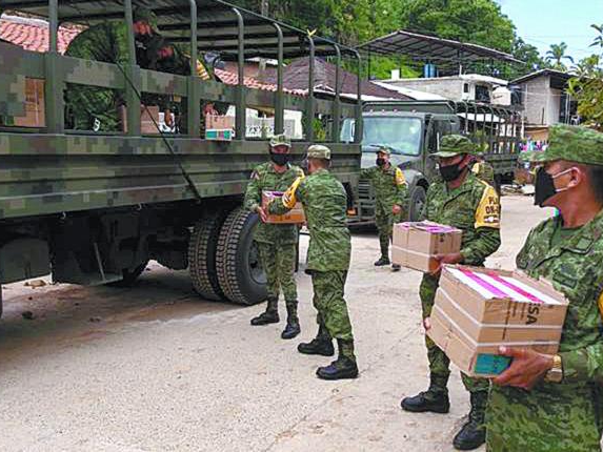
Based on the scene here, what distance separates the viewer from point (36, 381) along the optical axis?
15.1ft

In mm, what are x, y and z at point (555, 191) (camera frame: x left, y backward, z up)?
(-770, -2106, 104)

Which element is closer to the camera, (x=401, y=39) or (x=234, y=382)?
(x=234, y=382)

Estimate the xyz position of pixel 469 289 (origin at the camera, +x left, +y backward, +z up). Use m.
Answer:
(-0.50, -2.08, -0.19)

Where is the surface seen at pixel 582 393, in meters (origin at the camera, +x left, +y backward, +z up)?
(-0.84, -2.08, -0.50)

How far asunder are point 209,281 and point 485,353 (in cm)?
471

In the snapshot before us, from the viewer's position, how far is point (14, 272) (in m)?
4.67

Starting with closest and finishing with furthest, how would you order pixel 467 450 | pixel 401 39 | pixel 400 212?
1. pixel 467 450
2. pixel 400 212
3. pixel 401 39

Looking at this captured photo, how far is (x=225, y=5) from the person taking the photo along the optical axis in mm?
5861

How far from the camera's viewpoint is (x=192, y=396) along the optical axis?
435cm

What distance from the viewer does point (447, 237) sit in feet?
11.7

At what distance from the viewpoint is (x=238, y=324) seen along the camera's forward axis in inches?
237

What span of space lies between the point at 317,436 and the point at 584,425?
1.94 metres

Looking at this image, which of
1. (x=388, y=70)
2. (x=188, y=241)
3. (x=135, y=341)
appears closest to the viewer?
(x=135, y=341)

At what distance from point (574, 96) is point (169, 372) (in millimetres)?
3549

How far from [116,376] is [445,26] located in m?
45.5

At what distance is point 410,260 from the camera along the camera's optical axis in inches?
145

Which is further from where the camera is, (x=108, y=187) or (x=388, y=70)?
(x=388, y=70)

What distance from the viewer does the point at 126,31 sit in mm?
4883

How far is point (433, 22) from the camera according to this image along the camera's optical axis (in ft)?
153

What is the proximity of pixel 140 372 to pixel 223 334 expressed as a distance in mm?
1039

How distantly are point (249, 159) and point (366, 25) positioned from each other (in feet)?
90.8

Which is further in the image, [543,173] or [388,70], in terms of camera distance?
[388,70]
